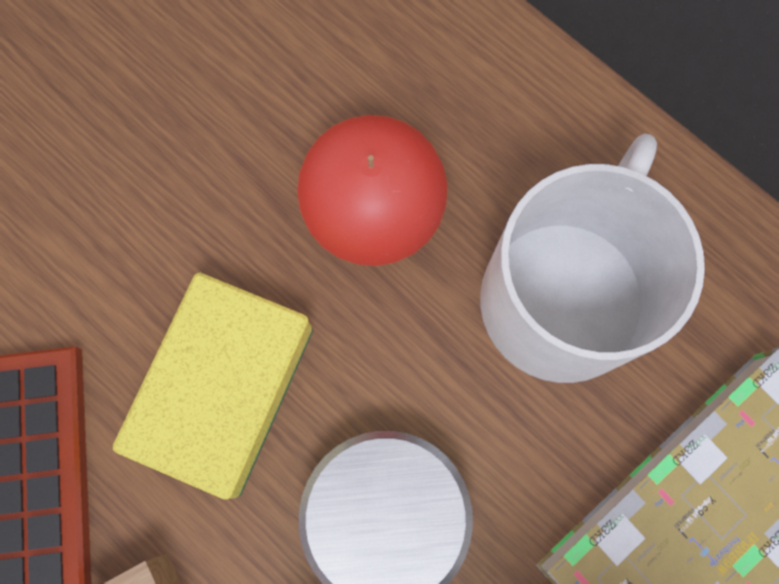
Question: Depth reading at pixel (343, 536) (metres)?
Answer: Around 0.392m

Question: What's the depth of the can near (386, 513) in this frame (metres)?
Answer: Around 0.394m

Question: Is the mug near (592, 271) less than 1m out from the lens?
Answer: Yes

